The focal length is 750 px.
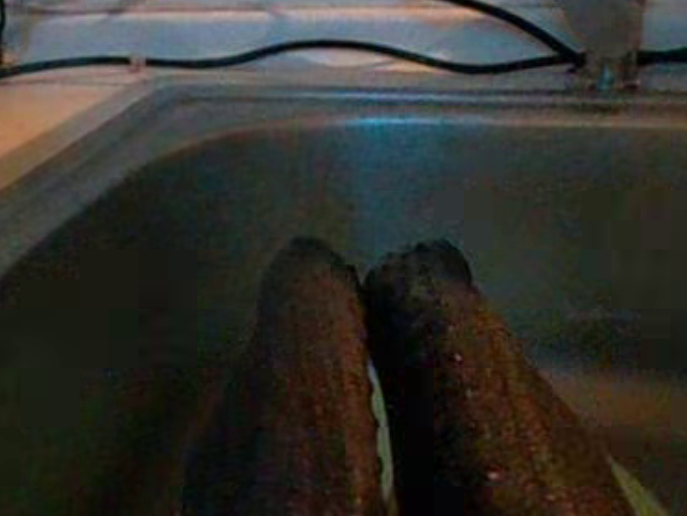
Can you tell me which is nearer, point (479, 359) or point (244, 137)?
point (479, 359)

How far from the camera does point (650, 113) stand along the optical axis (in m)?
0.377

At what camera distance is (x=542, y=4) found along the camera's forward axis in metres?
0.436

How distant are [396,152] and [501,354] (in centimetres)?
32.5

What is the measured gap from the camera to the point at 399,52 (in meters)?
0.448

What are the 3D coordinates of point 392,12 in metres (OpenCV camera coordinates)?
(0.030, -0.152, 0.450)

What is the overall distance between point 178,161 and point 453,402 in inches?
12.22

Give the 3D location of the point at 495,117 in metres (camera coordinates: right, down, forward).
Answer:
(0.079, -0.073, 0.385)

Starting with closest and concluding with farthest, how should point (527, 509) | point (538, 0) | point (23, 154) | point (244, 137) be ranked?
1. point (527, 509)
2. point (23, 154)
3. point (244, 137)
4. point (538, 0)

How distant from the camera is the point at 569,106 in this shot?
1.271 feet

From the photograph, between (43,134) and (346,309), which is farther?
(43,134)

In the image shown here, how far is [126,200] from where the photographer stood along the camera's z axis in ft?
1.064

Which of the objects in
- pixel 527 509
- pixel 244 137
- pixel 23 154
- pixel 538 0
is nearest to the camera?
pixel 527 509

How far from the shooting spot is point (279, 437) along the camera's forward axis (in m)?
0.062

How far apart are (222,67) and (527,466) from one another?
17.20 inches

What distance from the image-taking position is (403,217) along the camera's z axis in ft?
1.312

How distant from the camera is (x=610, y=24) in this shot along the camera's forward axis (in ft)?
1.192

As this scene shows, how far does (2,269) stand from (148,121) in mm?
155

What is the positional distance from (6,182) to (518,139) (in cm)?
24.5

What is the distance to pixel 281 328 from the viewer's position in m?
0.074

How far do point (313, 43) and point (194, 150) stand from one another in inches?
5.36

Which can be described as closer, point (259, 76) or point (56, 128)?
point (56, 128)

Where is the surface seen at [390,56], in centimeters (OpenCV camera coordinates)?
(2.9, -12.4, 45.1)
